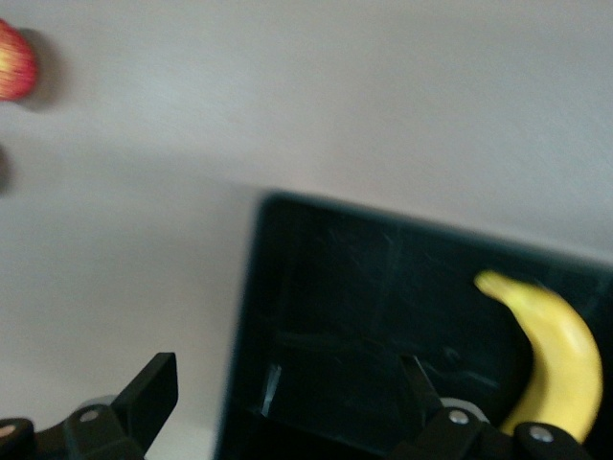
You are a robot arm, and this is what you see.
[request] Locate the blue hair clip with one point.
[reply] Blue hair clip not visible.
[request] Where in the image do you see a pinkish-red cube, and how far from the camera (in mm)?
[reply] No pinkish-red cube in view.
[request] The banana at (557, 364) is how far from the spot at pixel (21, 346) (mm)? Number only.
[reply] 508
